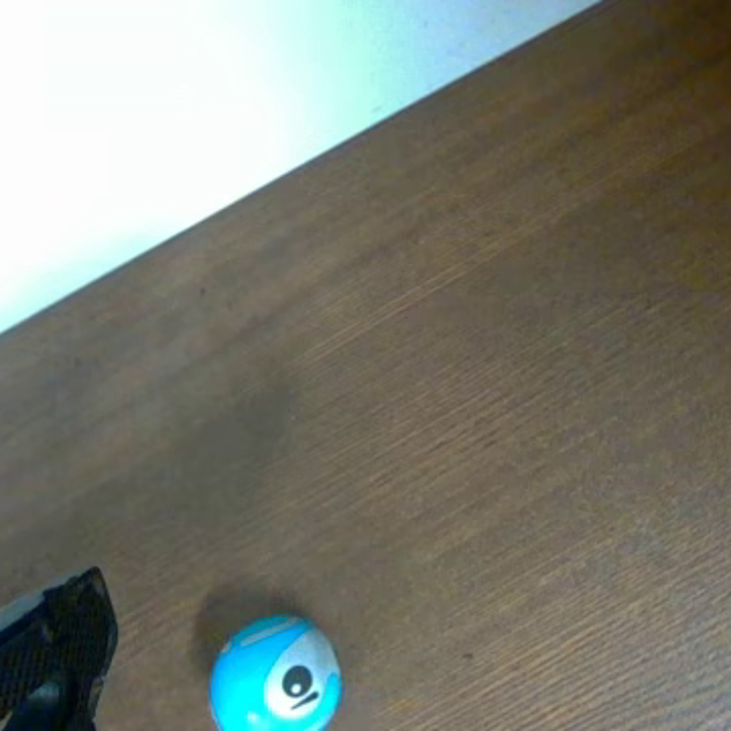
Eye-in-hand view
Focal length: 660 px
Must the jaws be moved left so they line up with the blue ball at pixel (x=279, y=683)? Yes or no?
Yes
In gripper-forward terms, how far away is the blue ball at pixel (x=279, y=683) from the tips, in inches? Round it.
5 in
